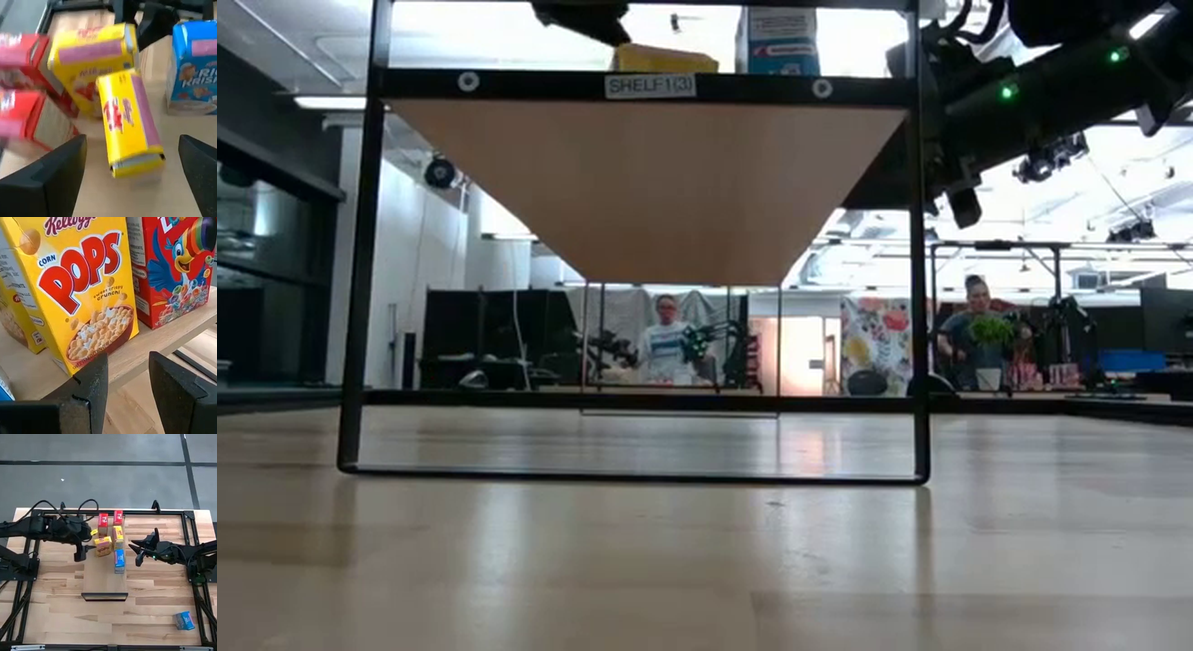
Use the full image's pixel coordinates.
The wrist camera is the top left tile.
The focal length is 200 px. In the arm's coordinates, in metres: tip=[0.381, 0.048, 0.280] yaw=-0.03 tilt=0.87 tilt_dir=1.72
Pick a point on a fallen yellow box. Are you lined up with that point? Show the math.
Fallen yellow box: pixel (128, 124)
Spot straight below the gripper: (139, 153)
Offset right in the image ≈ -0.006 m
Offset up in the image ≈ 0.020 m
Image right, in the arm's axes = (cos(yaw), sin(yaw)) = (cos(-0.03), sin(-0.03)) = (1.000, -0.030)
Image up, in the arm's axes = (-sin(yaw), cos(yaw)) = (0.030, 1.000)
Move = offset right × image right + offset up × image up = -0.006 × (1.000, -0.030) + 0.020 × (0.030, 1.000) = (-0.005, 0.020) m
Target = tip + move = (0.381, 0.048) + (-0.005, 0.020) = (0.376, 0.068) m
Length of the move = √((-0.005)² + 0.020²) = 0.021 m
Lined up (within 0.02 m)? 0.021 ≥ 0.02, so no
